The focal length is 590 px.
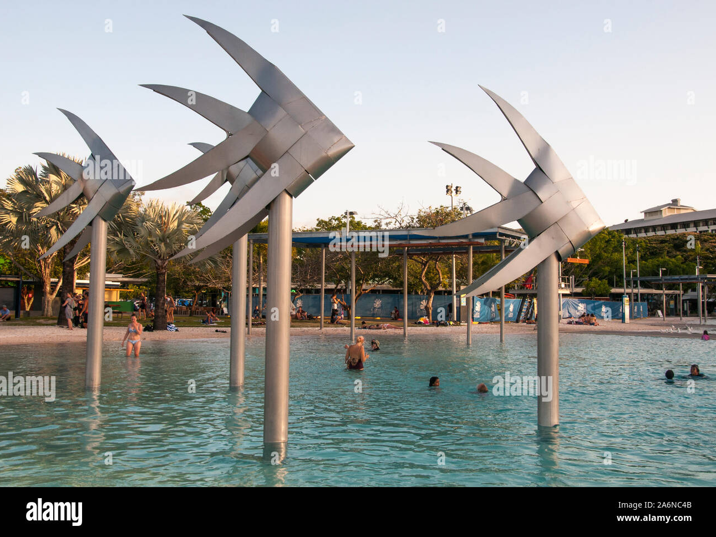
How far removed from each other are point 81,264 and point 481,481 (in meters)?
38.6

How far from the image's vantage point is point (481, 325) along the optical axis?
41.5m

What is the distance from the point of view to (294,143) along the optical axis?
7224mm

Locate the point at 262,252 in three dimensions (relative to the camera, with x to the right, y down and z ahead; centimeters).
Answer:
(-851, -141, 5226)

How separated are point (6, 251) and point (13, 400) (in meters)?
26.9

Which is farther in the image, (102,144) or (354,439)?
(102,144)

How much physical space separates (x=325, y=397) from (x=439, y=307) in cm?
3763

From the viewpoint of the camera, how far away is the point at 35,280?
40564mm

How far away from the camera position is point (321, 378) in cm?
1561

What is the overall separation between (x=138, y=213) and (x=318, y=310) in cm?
2566

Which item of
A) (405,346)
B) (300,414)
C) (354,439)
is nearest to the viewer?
(354,439)

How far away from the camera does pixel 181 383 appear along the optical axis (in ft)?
46.7

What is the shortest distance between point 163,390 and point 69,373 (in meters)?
3.62

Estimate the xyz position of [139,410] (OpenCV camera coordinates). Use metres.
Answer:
(-4.03, 2.62, 10.81)

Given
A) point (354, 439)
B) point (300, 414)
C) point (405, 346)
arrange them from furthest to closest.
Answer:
point (405, 346), point (300, 414), point (354, 439)

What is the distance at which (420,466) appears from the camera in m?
7.53

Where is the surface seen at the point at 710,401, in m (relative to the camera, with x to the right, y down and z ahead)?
(7.71, 2.92, 12.80)

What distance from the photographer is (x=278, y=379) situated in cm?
728

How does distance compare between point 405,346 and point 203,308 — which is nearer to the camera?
point 405,346

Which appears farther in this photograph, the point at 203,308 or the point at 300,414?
the point at 203,308

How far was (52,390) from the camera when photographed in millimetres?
12588

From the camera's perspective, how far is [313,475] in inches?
277

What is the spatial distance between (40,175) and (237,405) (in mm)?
24662
